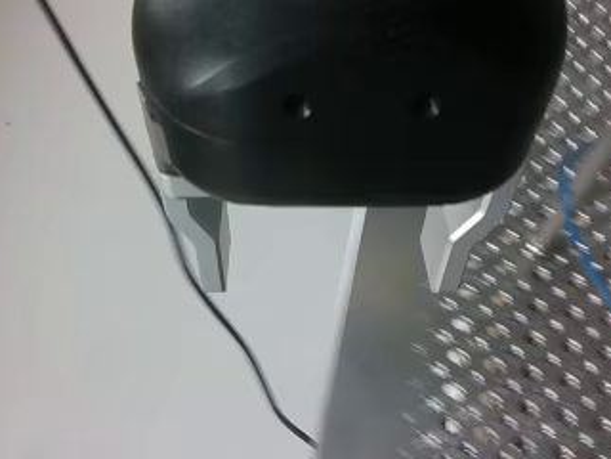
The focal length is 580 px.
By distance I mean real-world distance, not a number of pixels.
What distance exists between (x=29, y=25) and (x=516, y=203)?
41.1cm

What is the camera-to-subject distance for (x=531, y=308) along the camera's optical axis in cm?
35.2

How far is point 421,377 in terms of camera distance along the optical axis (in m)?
0.34

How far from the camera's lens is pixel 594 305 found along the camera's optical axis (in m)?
0.35

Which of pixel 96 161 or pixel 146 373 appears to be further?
pixel 96 161

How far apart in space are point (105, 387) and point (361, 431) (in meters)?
0.17

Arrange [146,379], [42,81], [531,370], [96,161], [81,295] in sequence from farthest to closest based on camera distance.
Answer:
[42,81] → [96,161] → [81,295] → [146,379] → [531,370]

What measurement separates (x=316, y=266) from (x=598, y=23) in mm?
260

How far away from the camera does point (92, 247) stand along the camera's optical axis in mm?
403

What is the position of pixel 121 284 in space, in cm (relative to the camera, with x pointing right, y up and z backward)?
(-12.6, -3.7, -39.2)

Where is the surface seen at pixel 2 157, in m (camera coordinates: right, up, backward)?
(-0.231, 0.055, -0.440)

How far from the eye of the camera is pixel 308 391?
1.153ft

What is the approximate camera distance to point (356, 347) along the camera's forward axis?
356mm

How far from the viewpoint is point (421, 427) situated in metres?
0.34

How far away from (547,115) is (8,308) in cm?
38.9

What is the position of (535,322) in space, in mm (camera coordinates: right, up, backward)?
(137, -55, -349)

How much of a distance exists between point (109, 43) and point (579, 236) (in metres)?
0.38

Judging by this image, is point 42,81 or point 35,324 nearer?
point 35,324

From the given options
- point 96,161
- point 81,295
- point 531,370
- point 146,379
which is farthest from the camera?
point 96,161

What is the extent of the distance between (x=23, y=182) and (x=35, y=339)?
121 mm

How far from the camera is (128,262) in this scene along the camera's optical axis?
0.40m

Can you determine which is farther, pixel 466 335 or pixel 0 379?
pixel 0 379

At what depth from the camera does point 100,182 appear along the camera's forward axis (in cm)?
42.1
